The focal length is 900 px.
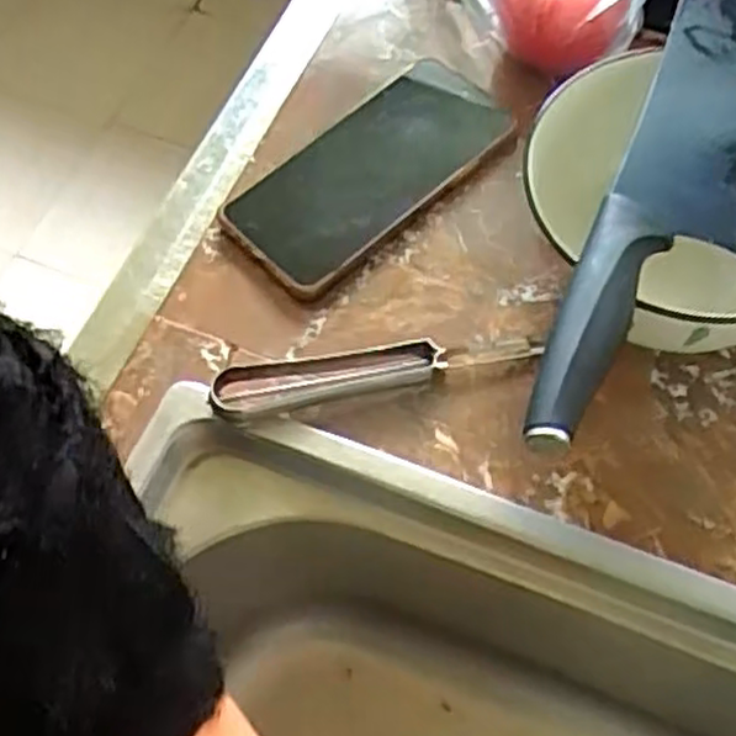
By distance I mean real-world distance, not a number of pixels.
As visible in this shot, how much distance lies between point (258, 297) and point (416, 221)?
9.5 cm

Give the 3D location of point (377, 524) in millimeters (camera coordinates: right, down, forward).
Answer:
(5, 74, 423)

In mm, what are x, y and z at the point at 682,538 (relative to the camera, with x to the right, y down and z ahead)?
(142, 77, 407)

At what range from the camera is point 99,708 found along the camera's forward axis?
0.853 feet

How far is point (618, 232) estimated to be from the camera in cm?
36.5

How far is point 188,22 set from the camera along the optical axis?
1822 mm

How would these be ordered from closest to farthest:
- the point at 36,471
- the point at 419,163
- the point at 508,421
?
the point at 36,471 < the point at 508,421 < the point at 419,163

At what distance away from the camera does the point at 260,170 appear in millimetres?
506

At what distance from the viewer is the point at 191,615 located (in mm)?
294

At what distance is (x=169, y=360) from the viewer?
458 millimetres

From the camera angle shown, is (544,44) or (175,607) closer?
(175,607)

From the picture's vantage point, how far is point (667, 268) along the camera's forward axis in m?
0.393

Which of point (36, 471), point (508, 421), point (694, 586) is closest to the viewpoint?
point (36, 471)

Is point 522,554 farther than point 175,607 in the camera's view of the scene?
Yes

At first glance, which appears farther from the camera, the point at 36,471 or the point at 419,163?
the point at 419,163

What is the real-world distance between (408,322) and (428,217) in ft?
0.217

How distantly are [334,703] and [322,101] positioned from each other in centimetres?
35.6

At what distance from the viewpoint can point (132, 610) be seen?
0.267m

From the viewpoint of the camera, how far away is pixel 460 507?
1.341 feet

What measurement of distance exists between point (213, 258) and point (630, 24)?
0.863ft

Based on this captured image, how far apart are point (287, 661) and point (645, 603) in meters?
0.239

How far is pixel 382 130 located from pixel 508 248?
0.338 feet

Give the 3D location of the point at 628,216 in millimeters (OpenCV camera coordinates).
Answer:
(107, -62, 371)
